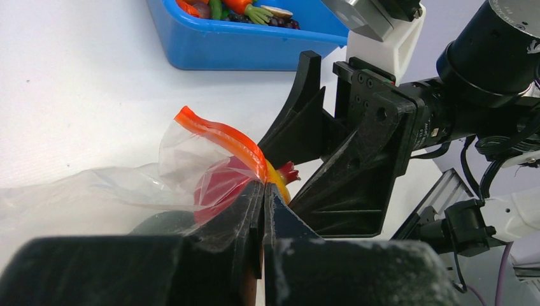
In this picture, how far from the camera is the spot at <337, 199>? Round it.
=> Roughly 19 centimetres
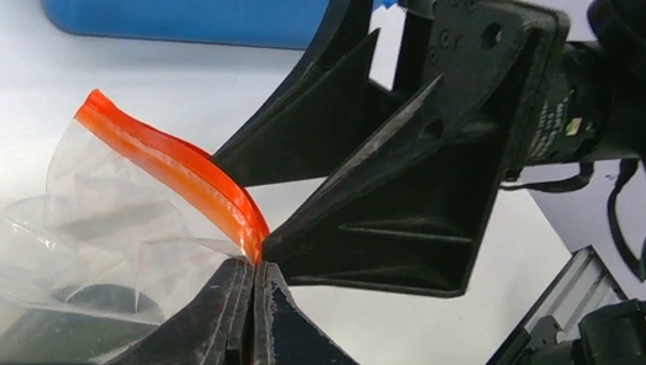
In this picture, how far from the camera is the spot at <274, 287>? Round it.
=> Roughly 12 centimetres
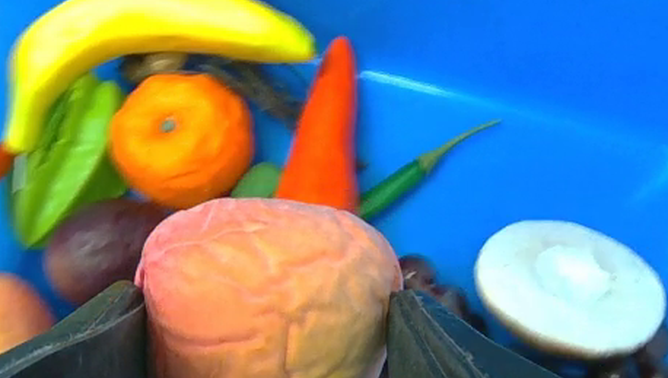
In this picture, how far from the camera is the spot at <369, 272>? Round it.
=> Roughly 13 centimetres
